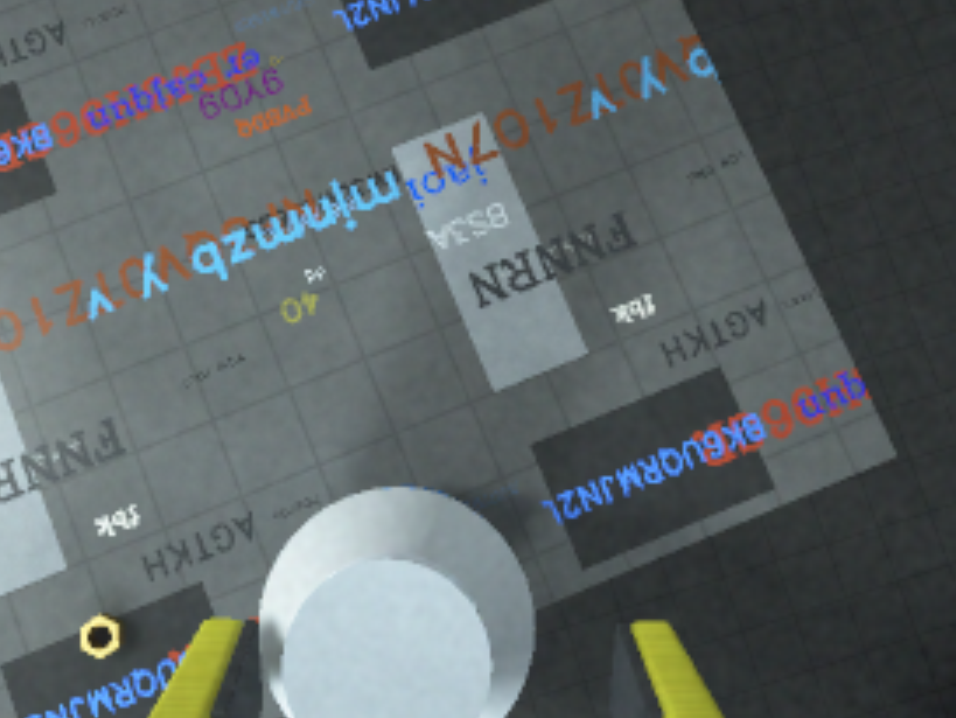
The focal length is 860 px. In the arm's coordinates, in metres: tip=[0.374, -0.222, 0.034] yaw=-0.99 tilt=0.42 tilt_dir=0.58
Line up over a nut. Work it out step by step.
Nut: at (89, 635)
Going straight down, the gripper lands at: (436, 645)
Error right in the picture ≈ -0.091 m
Error up in the picture ≈ -0.010 m
Picture right, in the arm's axes = (cos(yaw), sin(yaw)) = (cos(-0.99), sin(-0.99)) = (0.549, -0.836)
Picture up, in the arm's axes = (-sin(yaw), cos(yaw)) = (0.836, 0.549)
Move = error right * picture right + error up * picture up = -0.091 * (0.549, -0.836) + (-0.010) * (0.836, 0.549) = (-0.058, 0.071) m
Goal = tip + move = (0.374, -0.222) + (-0.058, 0.071) = (0.316, -0.151) m
Length of the move = sqrt((-0.058)^2 + 0.071^2) = 0.092 m
Lined up to begin with (within 0.02 m)? 0.092 >= 0.02, so no
